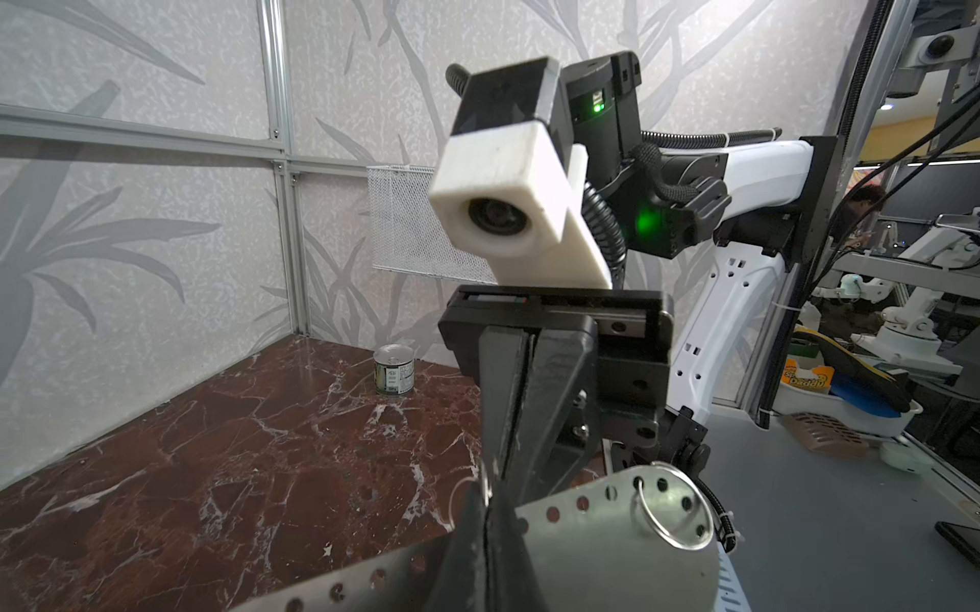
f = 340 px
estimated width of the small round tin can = 0.066 m
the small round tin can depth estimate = 0.642 m
